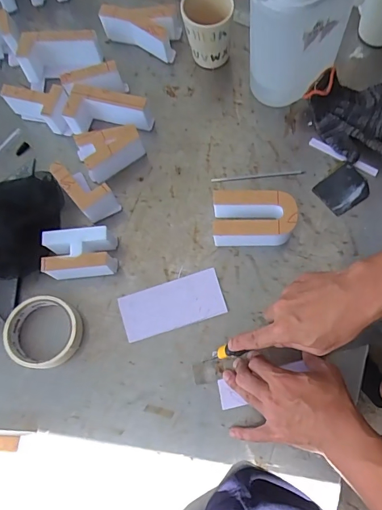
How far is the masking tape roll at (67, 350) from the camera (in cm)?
50.6
